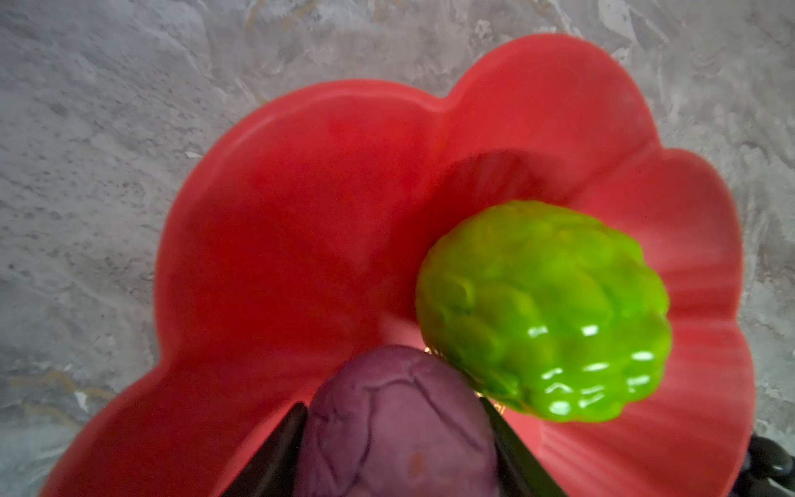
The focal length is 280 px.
Q1. After a horizontal flip (left swapped with right), which half of the image would the bumpy green ball be in, right or left?
A1. Left

Q2. If the gripper is at the image centre, which way, left or right, must it move in the image to get away from the bumpy green ball?
A2. Left

